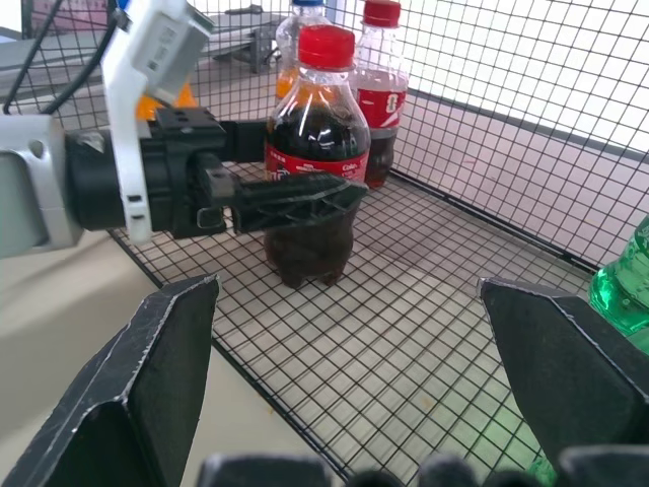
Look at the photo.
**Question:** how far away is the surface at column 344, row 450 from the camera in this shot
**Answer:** Roughly 20.1cm from the viewpoint.

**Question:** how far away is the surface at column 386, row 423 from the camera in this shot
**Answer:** Roughly 21.5cm from the viewpoint.

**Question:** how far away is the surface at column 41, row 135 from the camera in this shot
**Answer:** Roughly 15.9cm from the viewpoint.

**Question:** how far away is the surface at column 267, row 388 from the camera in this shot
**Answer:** Roughly 22.4cm from the viewpoint.

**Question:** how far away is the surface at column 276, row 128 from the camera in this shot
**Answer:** Roughly 23.6cm from the viewpoint.

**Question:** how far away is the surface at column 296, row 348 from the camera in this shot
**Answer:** Roughly 24.8cm from the viewpoint.

